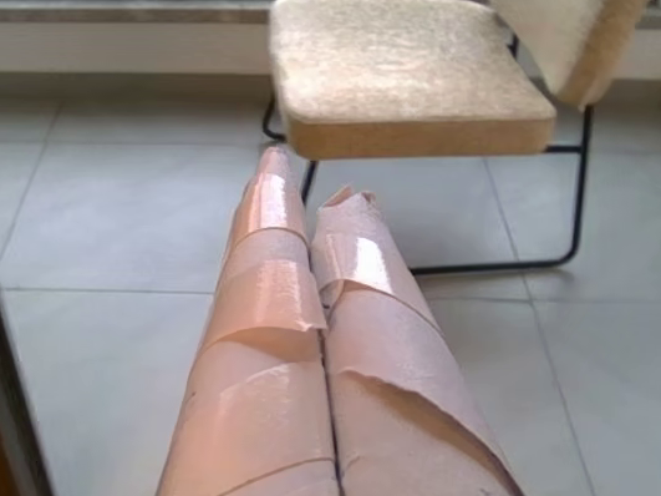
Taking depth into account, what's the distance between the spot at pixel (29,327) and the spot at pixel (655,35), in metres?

About 1.82m, straight-line.

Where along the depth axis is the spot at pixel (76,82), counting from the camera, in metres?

2.27m or so.

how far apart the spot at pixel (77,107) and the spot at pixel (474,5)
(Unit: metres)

They're about 1.08m apart.

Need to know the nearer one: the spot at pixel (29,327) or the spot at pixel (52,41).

That would be the spot at pixel (29,327).

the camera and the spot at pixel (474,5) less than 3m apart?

yes

